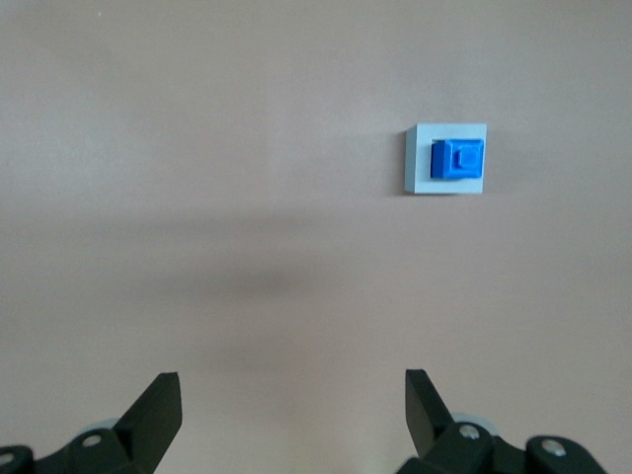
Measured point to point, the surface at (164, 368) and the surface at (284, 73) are 52.5 centimeters apart.
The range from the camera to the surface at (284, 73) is 56.7 centimeters.
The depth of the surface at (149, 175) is 60.0 centimeters.
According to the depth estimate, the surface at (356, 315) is 62.2 centimeters from the camera.
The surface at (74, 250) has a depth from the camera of 62.5 centimeters.
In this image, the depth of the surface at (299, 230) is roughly 60.4 centimeters.
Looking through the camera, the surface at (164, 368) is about 65.1 centimeters away.
